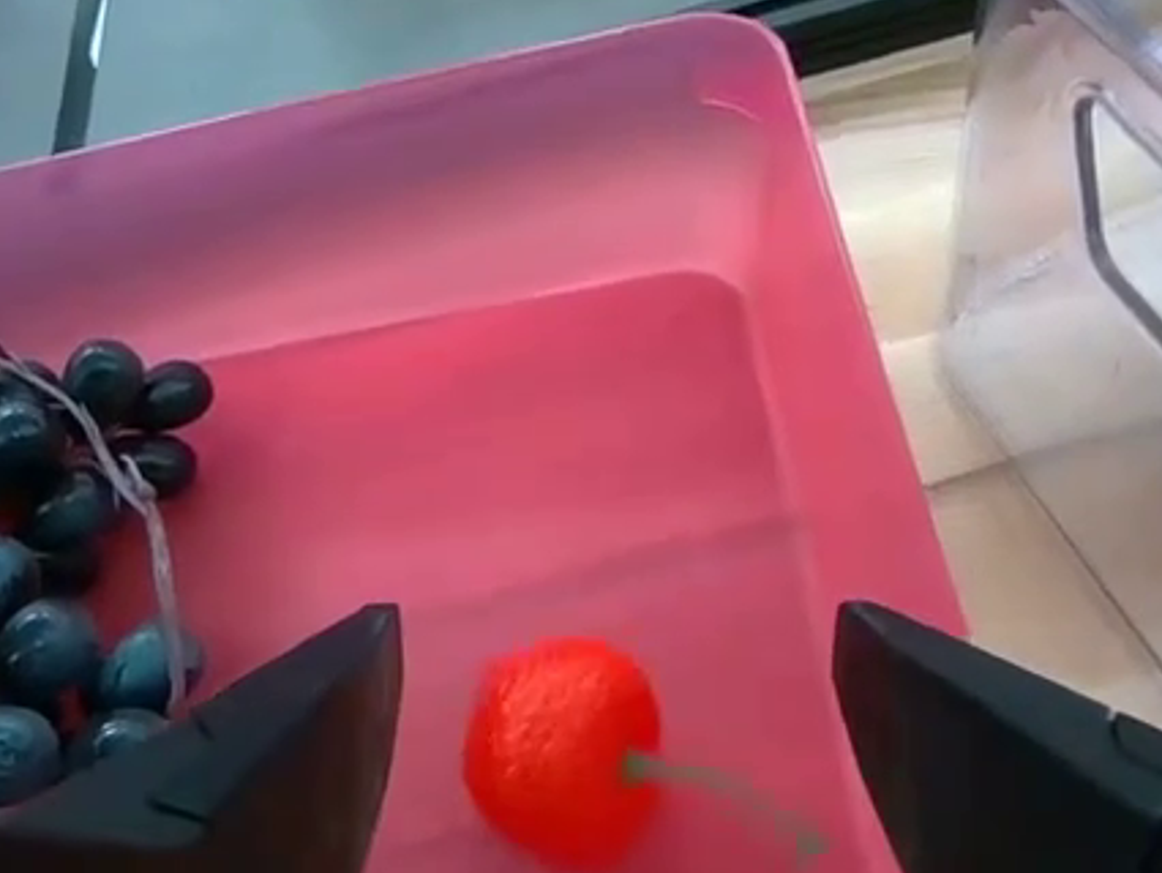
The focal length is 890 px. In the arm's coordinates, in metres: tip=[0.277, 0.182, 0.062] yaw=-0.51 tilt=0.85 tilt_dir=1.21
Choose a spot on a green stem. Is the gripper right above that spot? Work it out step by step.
Green stem: at (721, 784)
Going straight down, the gripper lands at: (656, 733)
Offset right in the image ≈ 0.011 m
Offset up in the image ≈ -0.005 m
Image right, in the arm's axes = (cos(yaw), sin(yaw)) = (cos(-0.51), sin(-0.51)) = (0.873, -0.488)
Image up, in the arm's axes = (-sin(yaw), cos(yaw)) = (0.488, 0.873)
Move = offset right · image right + offset up · image up = 0.011 · (0.873, -0.488) + (-0.005) · (0.488, 0.873) = (0.007, -0.010) m
Target = tip + move = (0.277, 0.182) + (0.007, -0.010) = (0.284, 0.172) m
Length of the move = √(0.007² + (-0.010)²) = 0.012 m
Lined up (within 0.02 m)? 0.012 < 0.02, so yes
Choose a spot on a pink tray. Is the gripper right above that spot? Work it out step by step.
Pink tray: at (478, 203)
Going straight down, the gripper lands at: (656, 733)
Offset right in the image ≈ -0.035 m
Offset up in the image ≈ 0.130 m
Image right, in the arm's axes = (cos(yaw), sin(yaw)) = (cos(-0.51), sin(-0.51)) = (0.873, -0.488)
Image up, in the arm's axes = (-sin(yaw), cos(yaw)) = (0.488, 0.873)
Move = offset right · image right + offset up · image up = -0.035 · (0.873, -0.488) + 0.130 · (0.488, 0.873) = (0.033, 0.131) m
Target = tip + move = (0.277, 0.182) + (0.033, 0.131) = (0.310, 0.313) m
Length of the move = √(0.033² + 0.131²) = 0.135 m
Lined up (within 0.02 m)? 0.135 ≥ 0.02, so no
